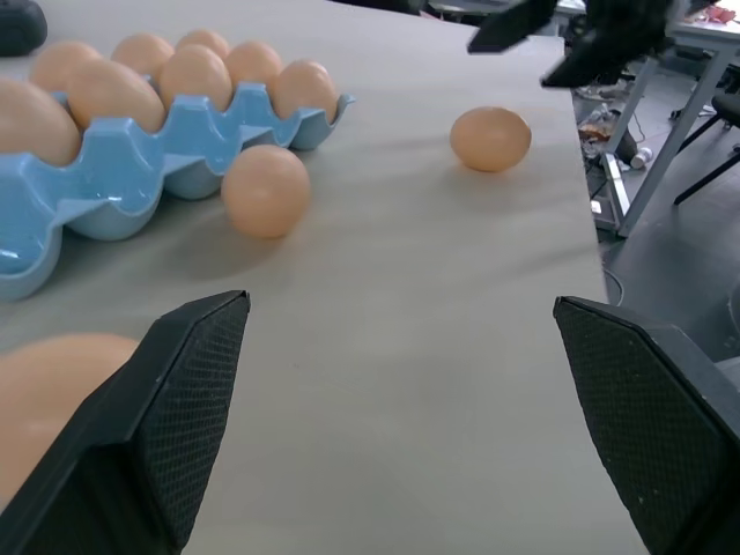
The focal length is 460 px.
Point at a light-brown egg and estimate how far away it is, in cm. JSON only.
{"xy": [266, 187], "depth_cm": 19.7}
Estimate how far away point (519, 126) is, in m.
0.275
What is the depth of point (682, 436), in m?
0.063
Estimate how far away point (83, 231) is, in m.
0.182
